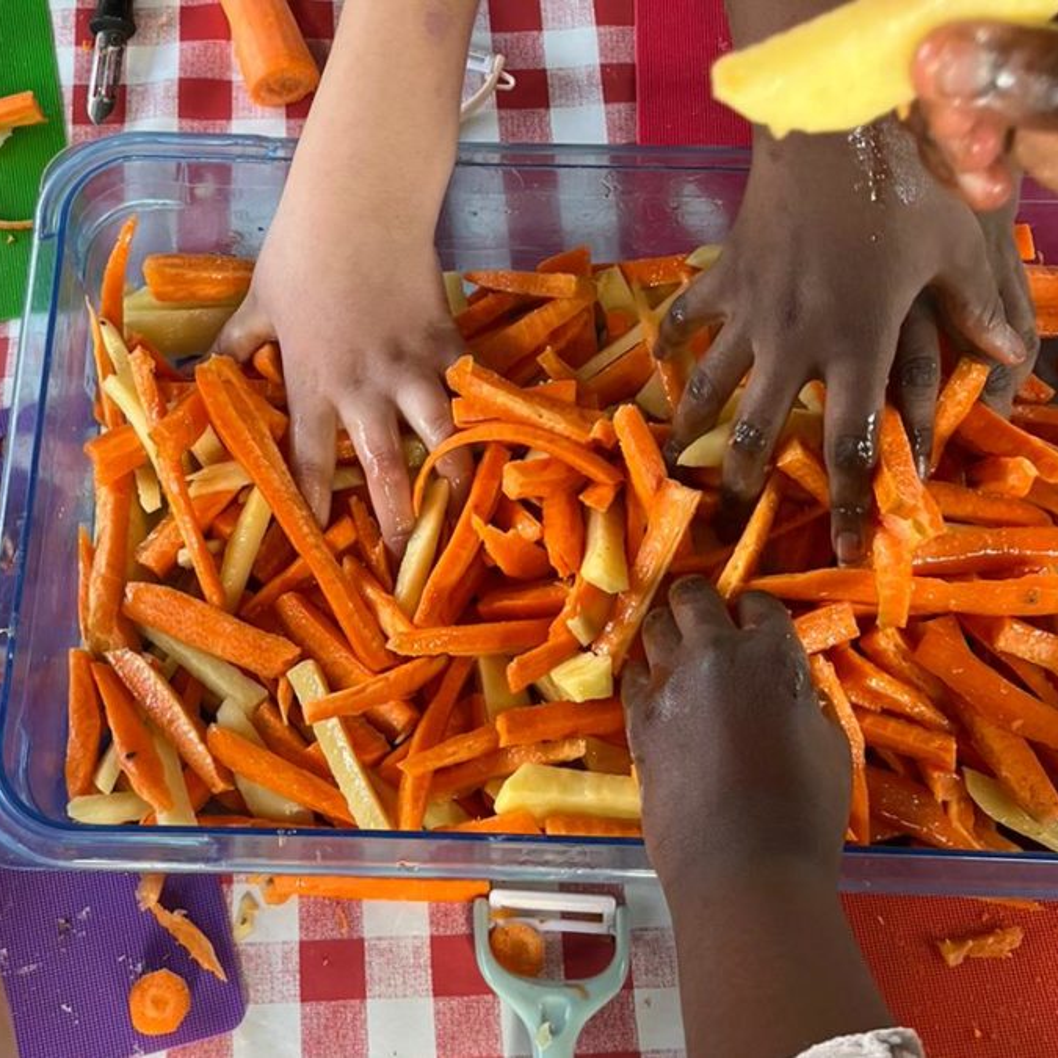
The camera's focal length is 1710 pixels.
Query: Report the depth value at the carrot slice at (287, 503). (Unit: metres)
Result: 0.706 metres
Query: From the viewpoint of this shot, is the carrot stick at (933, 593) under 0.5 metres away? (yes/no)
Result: No
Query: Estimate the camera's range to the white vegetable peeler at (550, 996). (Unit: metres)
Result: 0.697 metres
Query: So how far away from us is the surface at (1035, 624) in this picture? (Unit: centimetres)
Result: 69.0 centimetres
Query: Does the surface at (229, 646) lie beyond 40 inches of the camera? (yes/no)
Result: No
